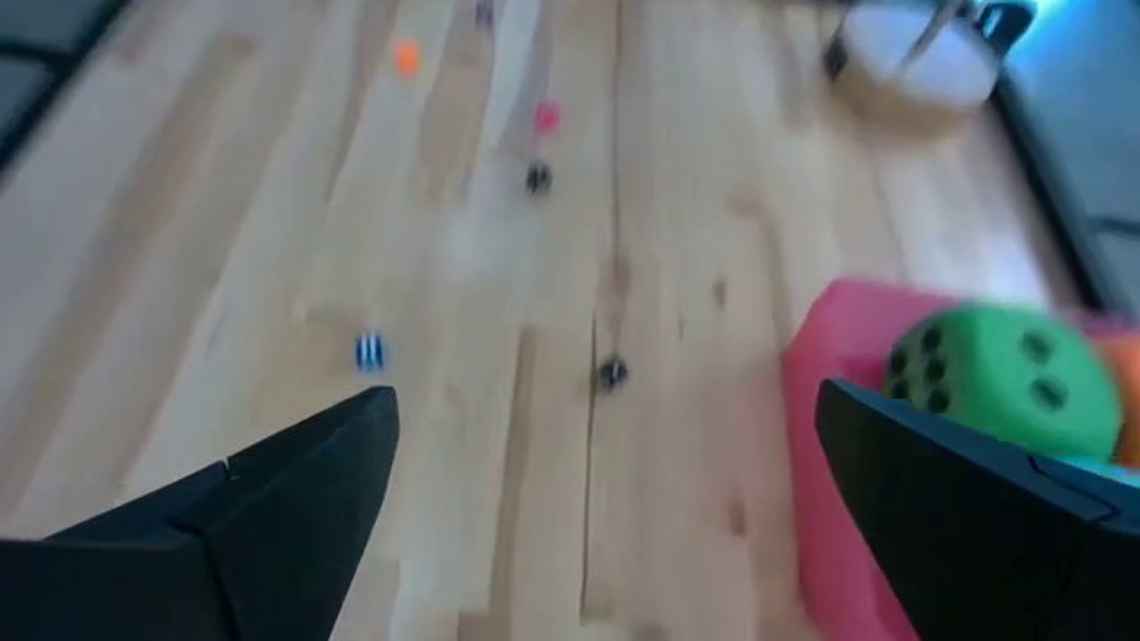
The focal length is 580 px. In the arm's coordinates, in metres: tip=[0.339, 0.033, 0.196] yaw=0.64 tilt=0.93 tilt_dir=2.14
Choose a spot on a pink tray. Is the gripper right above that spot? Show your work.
Pink tray: at (864, 312)
Going straight down, the gripper lands at: (549, 581)
Offset right in the picture: about 0.179 m
Offset up in the picture: about 0.140 m
Picture right, in the arm's axes = (cos(yaw), sin(yaw)) = (cos(0.64), sin(0.64)) = (0.802, 0.597)
Picture up, in the arm's axes = (-sin(yaw), cos(yaw)) = (-0.597, 0.802)
Move = offset right * picture right + offset up * picture up = 0.179 * (0.802, 0.597) + 0.140 * (-0.597, 0.802) = (0.060, 0.219) m
New position = tip + move = (0.339, 0.033) + (0.060, 0.219) = (0.399, 0.252) m
Length of the move = sqrt(0.060^2 + 0.219^2) = 0.227 m
Lined up (within 0.02 m)? 0.227 >= 0.02, so no
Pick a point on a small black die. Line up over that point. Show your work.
Small black die: at (540, 178)
Going straight down, the gripper lands at: (549, 581)
Offset right in the picture: about -0.011 m
Offset up in the picture: about 0.250 m
Picture right, in the arm's axes = (cos(yaw), sin(yaw)) = (cos(0.64), sin(0.64)) = (0.802, 0.597)
Picture up, in the arm's axes = (-sin(yaw), cos(yaw)) = (-0.597, 0.802)
Move = offset right * picture right + offset up * picture up = -0.011 * (0.802, 0.597) + 0.250 * (-0.597, 0.802) = (-0.158, 0.194) m
New position = tip + move = (0.339, 0.033) + (-0.158, 0.194) = (0.181, 0.227) m
Length of the move = sqrt((-0.158)^2 + 0.194^2) = 0.250 m
Lined up to begin with (within 0.02 m)? 0.250 >= 0.02, so no
